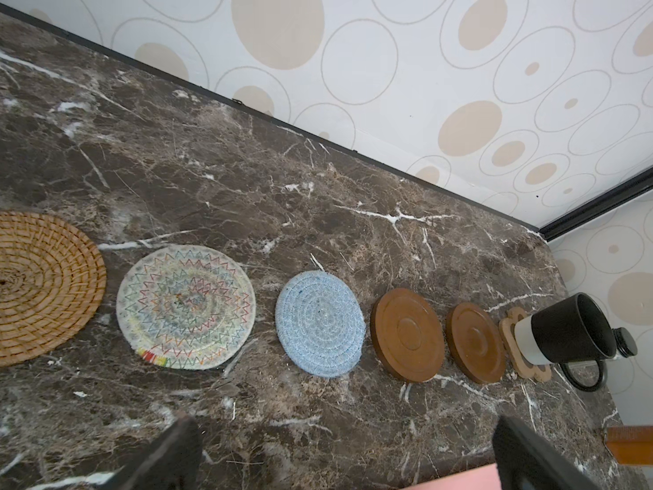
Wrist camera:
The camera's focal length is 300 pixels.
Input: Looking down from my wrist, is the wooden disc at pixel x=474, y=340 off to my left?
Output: no
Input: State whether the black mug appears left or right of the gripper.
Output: right
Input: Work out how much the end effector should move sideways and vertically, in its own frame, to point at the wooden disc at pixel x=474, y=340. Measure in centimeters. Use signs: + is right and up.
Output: 18.5, -19.3
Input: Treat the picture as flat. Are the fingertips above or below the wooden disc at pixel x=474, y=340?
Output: below
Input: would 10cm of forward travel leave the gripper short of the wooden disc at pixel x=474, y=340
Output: yes
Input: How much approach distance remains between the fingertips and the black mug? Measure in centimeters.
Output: 26.7
